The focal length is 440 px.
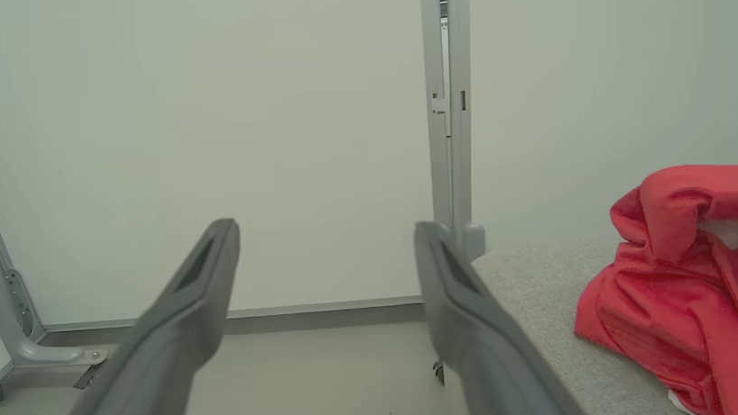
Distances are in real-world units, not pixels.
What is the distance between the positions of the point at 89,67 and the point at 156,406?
2.994 ft

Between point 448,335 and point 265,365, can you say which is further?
point 265,365

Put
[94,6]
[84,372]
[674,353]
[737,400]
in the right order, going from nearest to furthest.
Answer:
1. [737,400]
2. [674,353]
3. [94,6]
4. [84,372]

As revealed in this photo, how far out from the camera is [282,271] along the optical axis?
3.076 ft

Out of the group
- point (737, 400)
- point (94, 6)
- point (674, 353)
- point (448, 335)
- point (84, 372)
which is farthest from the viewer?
point (84, 372)

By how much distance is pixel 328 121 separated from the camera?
832 mm

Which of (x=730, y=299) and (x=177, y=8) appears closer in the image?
(x=730, y=299)

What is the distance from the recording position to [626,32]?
800 mm

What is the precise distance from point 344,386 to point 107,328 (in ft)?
1.964

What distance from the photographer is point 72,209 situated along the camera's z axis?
867 mm

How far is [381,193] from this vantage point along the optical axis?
88.6cm

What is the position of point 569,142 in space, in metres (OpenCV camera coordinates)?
(0.364, -0.119, 0.860)

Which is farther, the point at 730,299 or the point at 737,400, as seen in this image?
the point at 730,299

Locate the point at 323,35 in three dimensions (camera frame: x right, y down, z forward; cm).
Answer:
(-8.2, -30.7, 77.9)

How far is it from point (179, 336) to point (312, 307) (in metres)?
0.919

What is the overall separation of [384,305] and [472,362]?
90.7cm

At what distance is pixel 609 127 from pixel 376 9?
47.2 cm

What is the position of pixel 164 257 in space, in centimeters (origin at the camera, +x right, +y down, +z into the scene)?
(-44.6, 11.2, 91.6)

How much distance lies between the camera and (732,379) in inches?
10.90

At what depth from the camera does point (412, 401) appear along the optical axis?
0.796 metres

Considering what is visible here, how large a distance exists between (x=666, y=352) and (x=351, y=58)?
2.104 feet

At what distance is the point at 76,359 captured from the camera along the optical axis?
854mm

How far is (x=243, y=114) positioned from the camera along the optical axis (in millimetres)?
819
